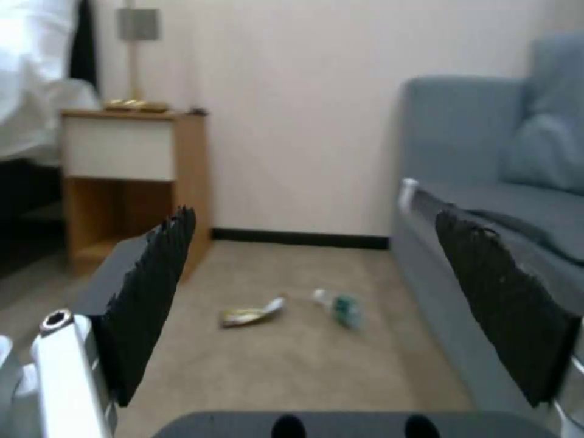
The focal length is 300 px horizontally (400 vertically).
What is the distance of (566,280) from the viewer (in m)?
0.41

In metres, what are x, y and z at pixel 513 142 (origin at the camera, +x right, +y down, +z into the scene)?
(0.834, -0.222, 1.104)

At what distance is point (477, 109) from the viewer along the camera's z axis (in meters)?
1.14

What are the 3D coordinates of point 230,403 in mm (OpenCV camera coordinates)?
(-135, 299, 643)

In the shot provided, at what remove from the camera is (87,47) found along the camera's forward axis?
1275mm

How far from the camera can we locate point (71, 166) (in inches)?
38.91

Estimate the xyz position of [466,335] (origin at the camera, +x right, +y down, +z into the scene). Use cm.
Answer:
(38.5, 19.1, 65.0)

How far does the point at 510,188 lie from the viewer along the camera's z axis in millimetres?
938

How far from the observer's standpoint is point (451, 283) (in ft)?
2.35

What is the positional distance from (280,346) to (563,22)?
1499 millimetres

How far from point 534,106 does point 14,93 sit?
1.64 m

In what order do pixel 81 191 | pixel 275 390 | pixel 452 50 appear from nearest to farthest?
pixel 275 390
pixel 81 191
pixel 452 50

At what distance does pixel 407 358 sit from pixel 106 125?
3.483 feet

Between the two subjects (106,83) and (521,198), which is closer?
(521,198)

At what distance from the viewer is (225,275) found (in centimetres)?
113.3

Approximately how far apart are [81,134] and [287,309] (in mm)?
802

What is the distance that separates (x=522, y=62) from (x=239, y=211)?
1334 mm

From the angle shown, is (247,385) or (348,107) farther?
(348,107)

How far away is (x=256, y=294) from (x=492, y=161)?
98.4 cm

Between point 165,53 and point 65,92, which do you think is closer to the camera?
point 65,92

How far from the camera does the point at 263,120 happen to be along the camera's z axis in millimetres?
1349

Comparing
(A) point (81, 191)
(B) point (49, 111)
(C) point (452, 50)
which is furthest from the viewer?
(C) point (452, 50)

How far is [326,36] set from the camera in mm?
1275
